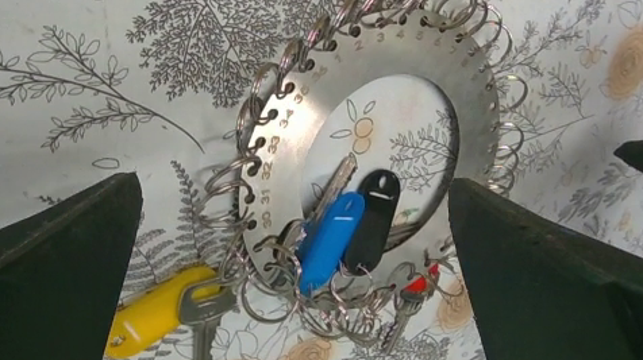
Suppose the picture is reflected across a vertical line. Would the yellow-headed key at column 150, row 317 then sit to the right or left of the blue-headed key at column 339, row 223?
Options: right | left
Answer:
right
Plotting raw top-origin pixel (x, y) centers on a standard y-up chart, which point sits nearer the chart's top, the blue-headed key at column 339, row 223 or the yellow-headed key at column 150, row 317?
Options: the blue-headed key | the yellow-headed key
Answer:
the yellow-headed key
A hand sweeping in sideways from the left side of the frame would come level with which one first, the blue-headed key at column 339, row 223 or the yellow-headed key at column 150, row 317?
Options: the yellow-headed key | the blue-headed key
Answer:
the yellow-headed key
